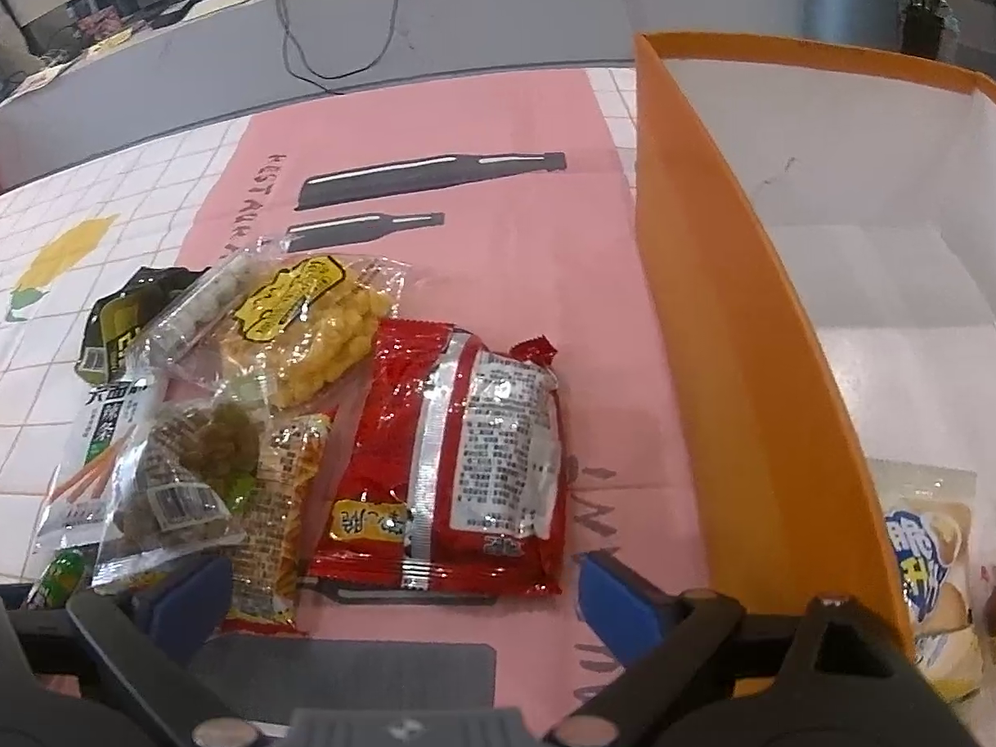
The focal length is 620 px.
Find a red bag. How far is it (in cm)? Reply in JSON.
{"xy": [450, 498], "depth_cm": 21.2}
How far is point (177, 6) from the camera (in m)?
1.345
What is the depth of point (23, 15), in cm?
140.7
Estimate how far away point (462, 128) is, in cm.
40.2
